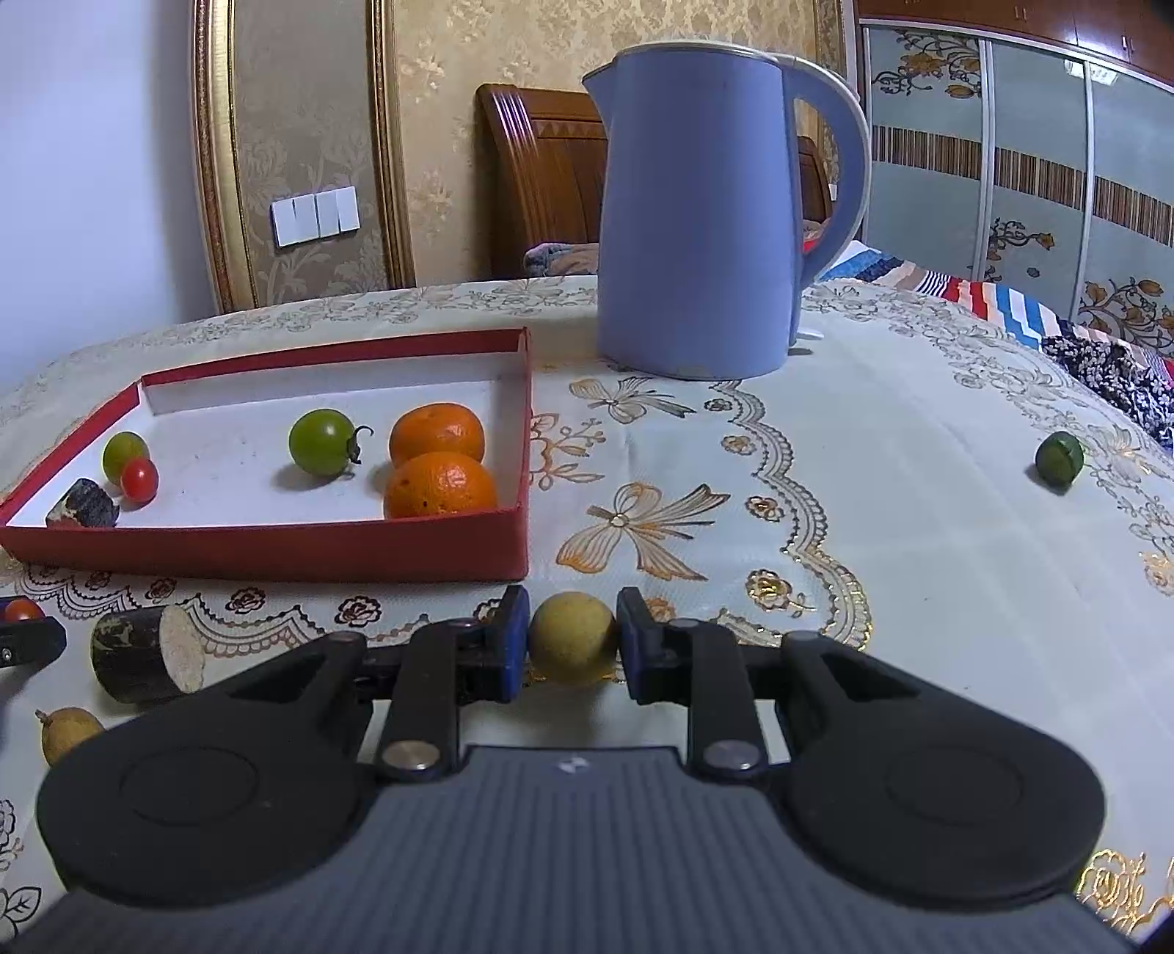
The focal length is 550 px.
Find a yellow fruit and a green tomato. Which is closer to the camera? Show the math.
Yellow fruit: at (572, 627), depth ≈ 12.7 cm
Green tomato: at (323, 445), depth ≈ 25.0 cm
Compare the depths: 12.7 < 25.0
Closer to the camera: yellow fruit
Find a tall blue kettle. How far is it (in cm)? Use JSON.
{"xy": [706, 269], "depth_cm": 33.2}
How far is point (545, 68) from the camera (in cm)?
114.1
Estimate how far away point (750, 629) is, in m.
0.176
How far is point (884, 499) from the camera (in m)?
0.237
